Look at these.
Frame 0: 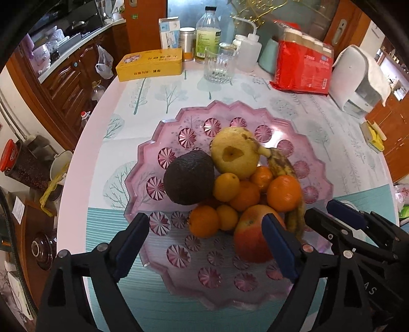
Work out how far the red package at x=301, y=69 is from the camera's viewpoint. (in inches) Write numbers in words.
twelve inches

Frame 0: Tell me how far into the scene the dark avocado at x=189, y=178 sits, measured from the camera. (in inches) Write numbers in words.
six inches

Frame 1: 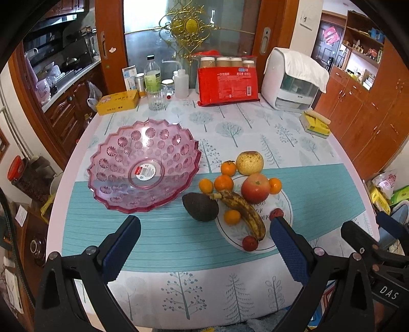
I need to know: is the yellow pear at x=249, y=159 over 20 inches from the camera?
no

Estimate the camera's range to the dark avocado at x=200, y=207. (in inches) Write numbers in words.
twelve inches

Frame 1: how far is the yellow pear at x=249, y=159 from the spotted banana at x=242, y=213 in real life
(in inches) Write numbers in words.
five inches

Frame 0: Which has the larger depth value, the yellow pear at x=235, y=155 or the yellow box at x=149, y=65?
the yellow box

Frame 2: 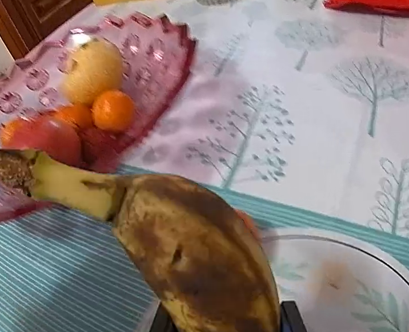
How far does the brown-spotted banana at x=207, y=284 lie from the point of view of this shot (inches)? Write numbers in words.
four inches

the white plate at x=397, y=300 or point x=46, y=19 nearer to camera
the white plate at x=397, y=300

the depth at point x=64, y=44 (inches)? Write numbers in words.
fifteen inches

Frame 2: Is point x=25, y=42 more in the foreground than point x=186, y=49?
no

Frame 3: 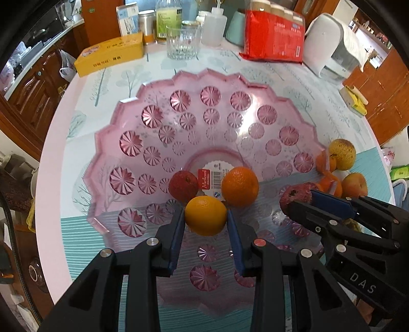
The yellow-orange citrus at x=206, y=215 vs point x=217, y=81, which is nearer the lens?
the yellow-orange citrus at x=206, y=215

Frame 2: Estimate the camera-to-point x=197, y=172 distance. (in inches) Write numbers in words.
eleven inches

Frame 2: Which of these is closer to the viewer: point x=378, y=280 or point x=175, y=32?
point x=378, y=280

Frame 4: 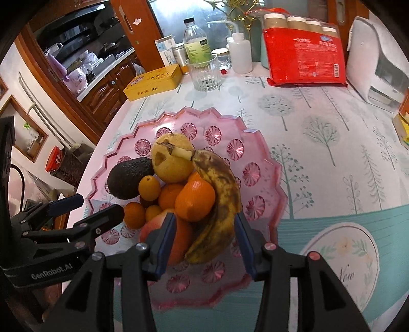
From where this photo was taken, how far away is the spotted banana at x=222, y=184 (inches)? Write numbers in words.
seven inches

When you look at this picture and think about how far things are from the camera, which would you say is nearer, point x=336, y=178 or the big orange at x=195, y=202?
the big orange at x=195, y=202

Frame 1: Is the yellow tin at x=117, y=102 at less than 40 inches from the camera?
yes

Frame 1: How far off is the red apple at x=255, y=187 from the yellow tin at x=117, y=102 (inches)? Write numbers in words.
twenty-four inches

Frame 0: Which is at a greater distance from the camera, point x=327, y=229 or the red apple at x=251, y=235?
the red apple at x=251, y=235

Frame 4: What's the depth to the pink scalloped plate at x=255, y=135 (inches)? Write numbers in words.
seven inches

